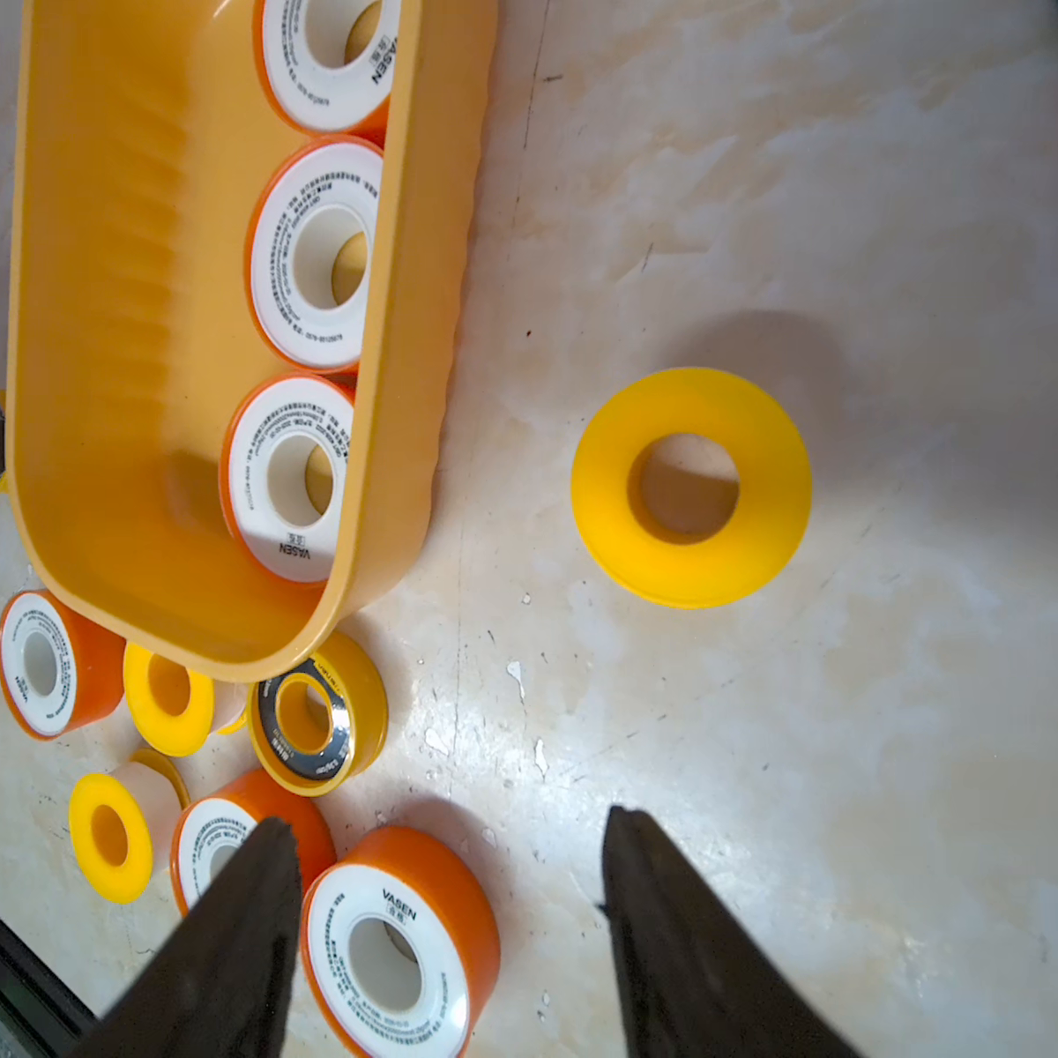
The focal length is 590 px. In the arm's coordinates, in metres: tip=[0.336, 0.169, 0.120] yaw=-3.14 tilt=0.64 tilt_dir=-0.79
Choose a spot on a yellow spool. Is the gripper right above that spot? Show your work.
Yellow spool: pixel (680, 570)
Going straight down, the gripper lands at: (612, 676)
Offset right in the image ~ 0.023 m
Offset up in the image ~ 0.036 m
Image right, in the arm's axes = (cos(yaw), sin(yaw)) = (cos(-3.14), sin(-3.14)) = (-1.000, -0.002)
Image up, in the arm's axes = (-sin(yaw), cos(yaw)) = (0.002, -1.000)
Move = offset right * image right + offset up * image up = 0.023 * (-1.000, -0.002) + 0.036 * (0.002, -1.000) = (-0.023, -0.036) m
New position = tip + move = (0.336, 0.169) + (-0.023, -0.036) = (0.313, 0.133) m
Length of the move = sqrt((-0.023)**2 + (-0.036)**2) = 0.043 m
Lined up (within 0.02 m)? 0.043 >= 0.02, so no
